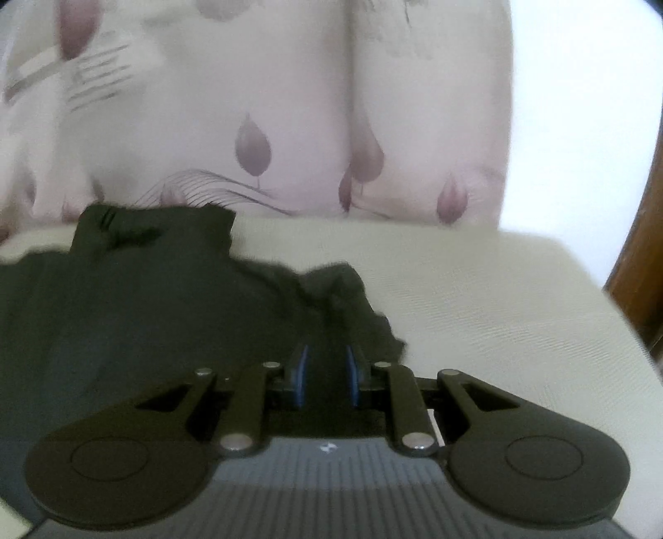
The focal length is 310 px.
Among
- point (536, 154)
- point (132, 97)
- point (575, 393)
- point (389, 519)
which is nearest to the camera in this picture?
point (389, 519)

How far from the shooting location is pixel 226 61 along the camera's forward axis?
0.31m

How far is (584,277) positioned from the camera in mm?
341

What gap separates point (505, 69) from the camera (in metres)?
0.30

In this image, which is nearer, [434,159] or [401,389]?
[401,389]

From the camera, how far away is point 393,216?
444 millimetres

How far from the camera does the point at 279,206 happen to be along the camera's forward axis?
0.45 m

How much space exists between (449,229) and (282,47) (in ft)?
1.16

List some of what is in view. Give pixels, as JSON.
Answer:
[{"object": "white wall", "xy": [580, 124]}]

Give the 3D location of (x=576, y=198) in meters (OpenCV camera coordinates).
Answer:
(0.510, -0.177, 0.446)

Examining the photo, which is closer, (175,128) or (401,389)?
(401,389)

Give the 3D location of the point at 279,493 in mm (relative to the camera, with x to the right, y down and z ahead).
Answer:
(-7, 35, 43)

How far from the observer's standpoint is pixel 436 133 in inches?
14.38

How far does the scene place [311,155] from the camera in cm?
39.9

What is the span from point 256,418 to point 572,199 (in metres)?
0.67

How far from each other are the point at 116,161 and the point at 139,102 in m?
0.10

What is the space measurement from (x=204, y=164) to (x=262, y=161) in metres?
0.09

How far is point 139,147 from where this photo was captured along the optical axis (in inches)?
14.03
